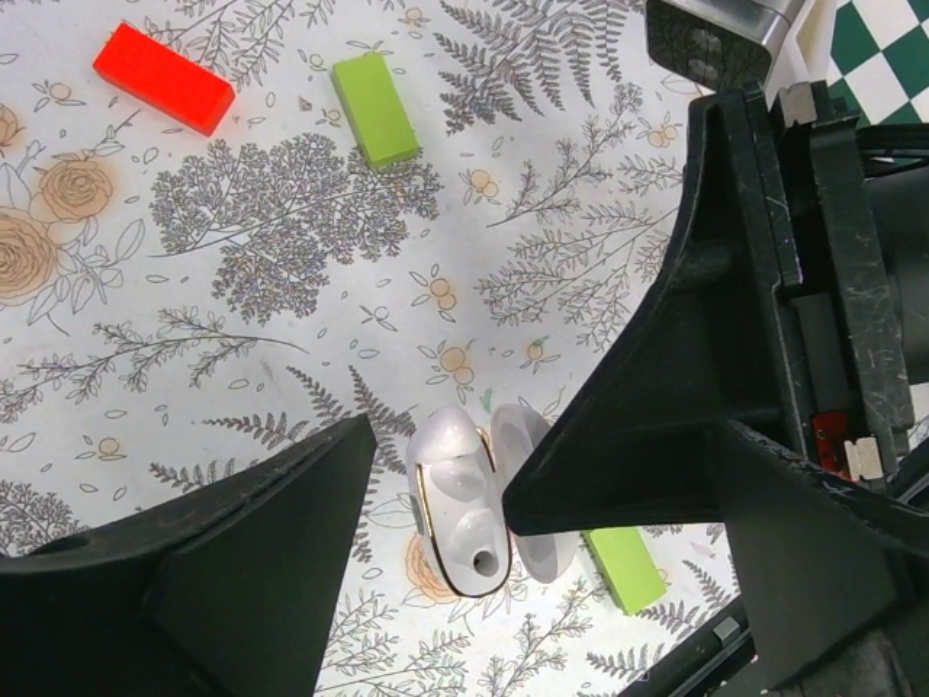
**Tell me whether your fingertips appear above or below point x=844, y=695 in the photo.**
above

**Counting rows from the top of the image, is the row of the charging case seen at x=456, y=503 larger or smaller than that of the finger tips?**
larger

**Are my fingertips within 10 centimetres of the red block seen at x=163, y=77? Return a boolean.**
false

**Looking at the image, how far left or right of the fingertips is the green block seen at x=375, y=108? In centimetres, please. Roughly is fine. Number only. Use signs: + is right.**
-8

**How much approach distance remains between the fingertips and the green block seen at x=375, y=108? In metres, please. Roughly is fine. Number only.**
0.20

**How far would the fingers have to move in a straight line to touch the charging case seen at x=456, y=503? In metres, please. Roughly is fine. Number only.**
0.05

